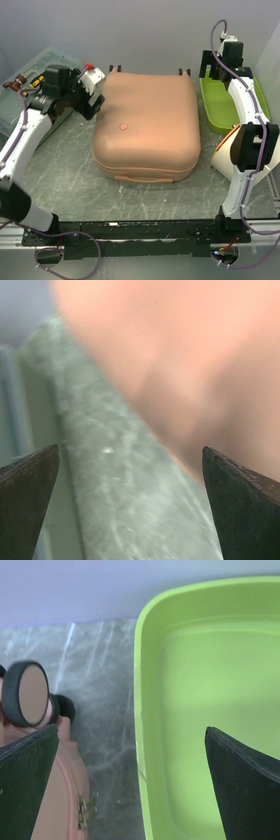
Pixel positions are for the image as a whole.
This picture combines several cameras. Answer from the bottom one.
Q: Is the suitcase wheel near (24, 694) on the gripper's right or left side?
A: left
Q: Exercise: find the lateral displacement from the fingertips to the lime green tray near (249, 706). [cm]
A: right 16.3 cm
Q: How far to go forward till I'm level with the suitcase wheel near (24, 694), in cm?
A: around 4.5 cm
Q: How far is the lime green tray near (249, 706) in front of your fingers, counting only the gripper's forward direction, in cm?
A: around 14.4 cm
